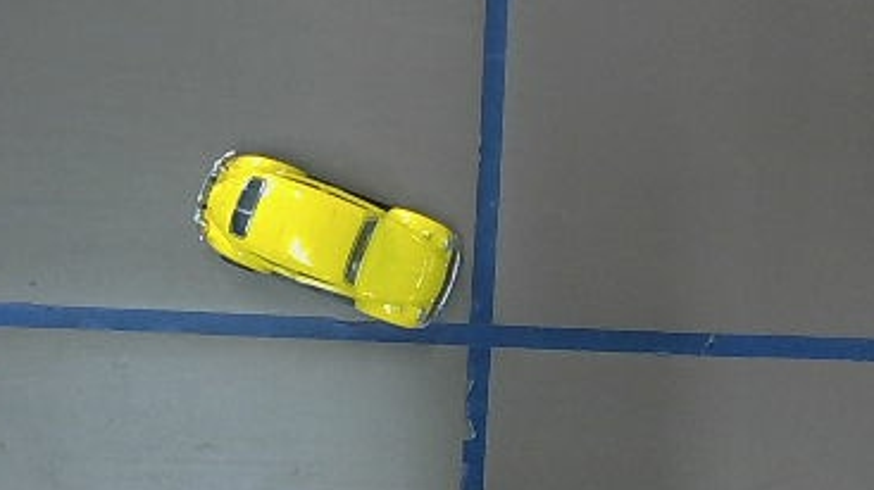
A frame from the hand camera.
Could you tell me how long the car is in the real world?
a) 11.5 cm
b) 7.1 cm
c) 18.8 cm
Answer:
a
Width of the car please.
a) 6.0 cm
b) 2.7 cm
c) 4.0 cm
d) 1.8 cm
Answer:
c
Tell me how far into the scene the car sits, measured from the camera.
a) 44.8 cm
b) 63.1 cm
Answer:
a
